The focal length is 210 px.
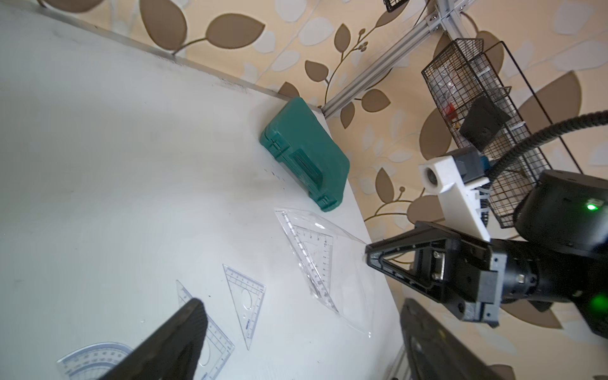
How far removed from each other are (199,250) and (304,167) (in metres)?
0.277

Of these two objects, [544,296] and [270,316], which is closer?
[544,296]

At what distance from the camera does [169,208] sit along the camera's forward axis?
0.295m

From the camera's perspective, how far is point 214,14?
379 mm

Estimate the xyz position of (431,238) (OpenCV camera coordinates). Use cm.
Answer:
(13.1, 4.6, 21.5)

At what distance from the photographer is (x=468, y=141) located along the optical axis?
0.479 meters

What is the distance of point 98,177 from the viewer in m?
0.253

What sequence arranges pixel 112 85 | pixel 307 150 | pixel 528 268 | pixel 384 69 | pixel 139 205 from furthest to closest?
pixel 384 69
pixel 307 150
pixel 112 85
pixel 139 205
pixel 528 268

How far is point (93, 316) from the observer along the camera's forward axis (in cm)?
21.1

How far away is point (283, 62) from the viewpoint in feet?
1.761

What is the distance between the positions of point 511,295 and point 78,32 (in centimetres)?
60.0

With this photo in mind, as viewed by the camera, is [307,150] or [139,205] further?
[307,150]

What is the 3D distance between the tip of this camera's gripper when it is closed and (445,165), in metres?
0.173

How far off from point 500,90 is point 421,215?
0.339 m

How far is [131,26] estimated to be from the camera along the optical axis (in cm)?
34.9

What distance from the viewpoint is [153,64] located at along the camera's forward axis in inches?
14.09

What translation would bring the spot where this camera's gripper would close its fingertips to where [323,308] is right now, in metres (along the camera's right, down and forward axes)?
(0.041, 0.173, 0.330)

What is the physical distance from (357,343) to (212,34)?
2.171ft

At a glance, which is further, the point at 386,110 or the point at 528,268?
the point at 386,110

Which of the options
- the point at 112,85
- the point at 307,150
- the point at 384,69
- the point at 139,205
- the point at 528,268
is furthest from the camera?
the point at 384,69

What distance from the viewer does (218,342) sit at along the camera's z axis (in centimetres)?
27.8

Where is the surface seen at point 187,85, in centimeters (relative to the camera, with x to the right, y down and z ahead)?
(-21.4, -18.1, 39.2)

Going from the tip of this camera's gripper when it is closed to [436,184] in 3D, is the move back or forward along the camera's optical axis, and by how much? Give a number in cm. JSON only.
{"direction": "forward", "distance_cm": 10.5}

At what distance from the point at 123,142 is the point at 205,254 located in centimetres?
18.0

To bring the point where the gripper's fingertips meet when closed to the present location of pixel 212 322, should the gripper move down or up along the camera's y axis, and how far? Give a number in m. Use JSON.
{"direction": "down", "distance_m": 0.115}

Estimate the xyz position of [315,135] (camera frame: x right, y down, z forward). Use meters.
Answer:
(0.031, -0.130, 0.542)

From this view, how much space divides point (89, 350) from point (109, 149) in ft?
0.682
